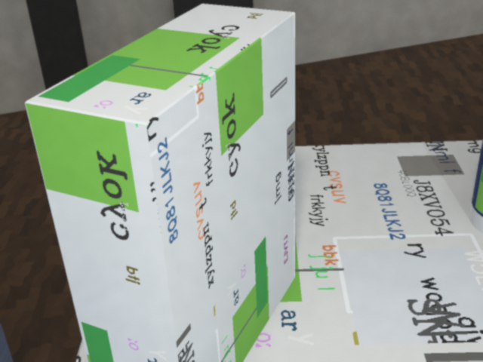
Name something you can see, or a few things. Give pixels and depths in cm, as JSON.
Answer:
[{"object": "box", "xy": [176, 185], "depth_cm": 28.3}]

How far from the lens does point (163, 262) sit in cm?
28.7

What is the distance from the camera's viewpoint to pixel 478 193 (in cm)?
51.3

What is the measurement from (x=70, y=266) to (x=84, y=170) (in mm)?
67

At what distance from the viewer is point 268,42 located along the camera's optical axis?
1.135ft

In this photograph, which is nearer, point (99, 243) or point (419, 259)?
point (99, 243)

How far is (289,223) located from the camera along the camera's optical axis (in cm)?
44.2

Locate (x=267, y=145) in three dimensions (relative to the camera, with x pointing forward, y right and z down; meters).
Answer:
(0.375, 0.016, -0.021)

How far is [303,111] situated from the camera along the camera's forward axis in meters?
2.391

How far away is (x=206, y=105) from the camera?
294mm

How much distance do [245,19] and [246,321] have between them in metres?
0.189

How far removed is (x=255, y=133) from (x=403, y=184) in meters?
0.278

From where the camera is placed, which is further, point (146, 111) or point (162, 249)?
point (162, 249)

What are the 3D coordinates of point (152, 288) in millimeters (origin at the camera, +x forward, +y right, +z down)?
(301, -43, 52)

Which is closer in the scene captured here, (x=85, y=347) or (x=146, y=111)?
(x=146, y=111)

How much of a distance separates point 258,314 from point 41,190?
1682 mm

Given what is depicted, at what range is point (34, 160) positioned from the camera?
2.147 meters

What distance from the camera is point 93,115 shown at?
26.1 centimetres
